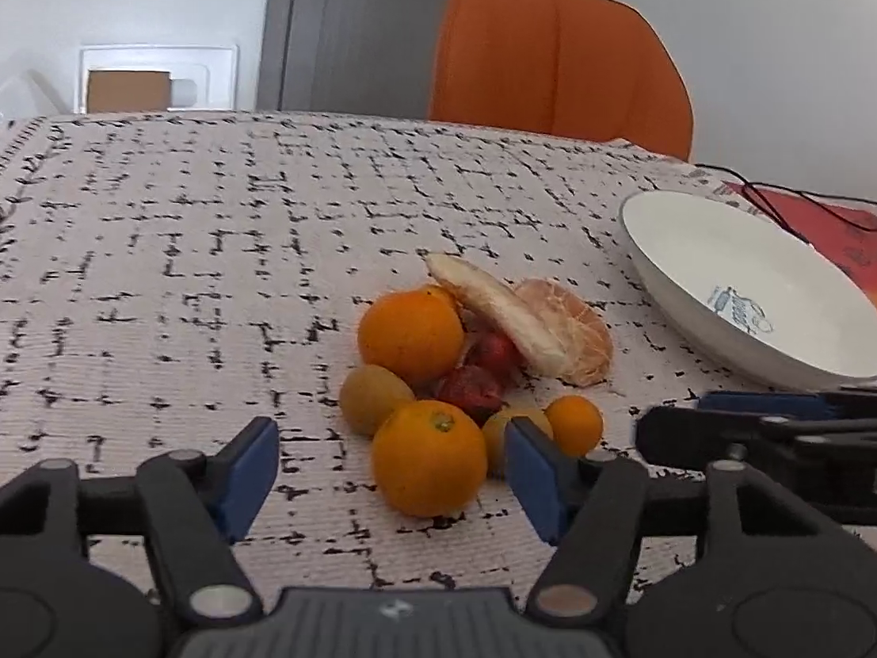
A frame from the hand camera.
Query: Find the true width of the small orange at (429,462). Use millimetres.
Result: 37 mm
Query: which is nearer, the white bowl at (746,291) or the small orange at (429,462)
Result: the small orange
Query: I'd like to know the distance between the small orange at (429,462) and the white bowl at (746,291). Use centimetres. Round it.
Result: 30 cm
